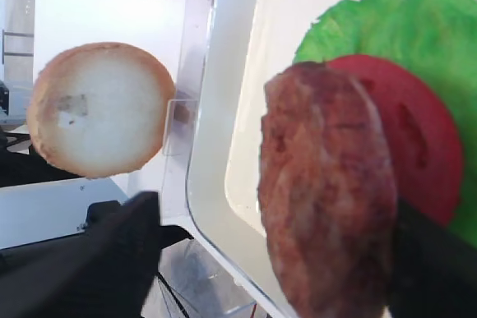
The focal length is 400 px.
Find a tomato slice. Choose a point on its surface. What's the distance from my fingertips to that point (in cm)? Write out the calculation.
Where the fingertips would meet: at (264, 216), depth ≈ 12.2 cm
Tomato slice: at (423, 151), depth ≈ 13.5 cm
Forward = object depth − fingertip depth = 13.5 − 12.2 = 1.3 cm
Right of the fingertips ≈ 5.3 cm
Down from the fingertips ≈ -1.9 cm
Straight-line distance = √(forward² + right² + down²) = √(1.3² + 5.3² + (-1.9)²) = 5.8 cm
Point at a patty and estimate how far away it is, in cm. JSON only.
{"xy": [329, 205], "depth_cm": 10.0}
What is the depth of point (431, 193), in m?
0.133
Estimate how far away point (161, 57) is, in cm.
33.1
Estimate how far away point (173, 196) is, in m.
0.282
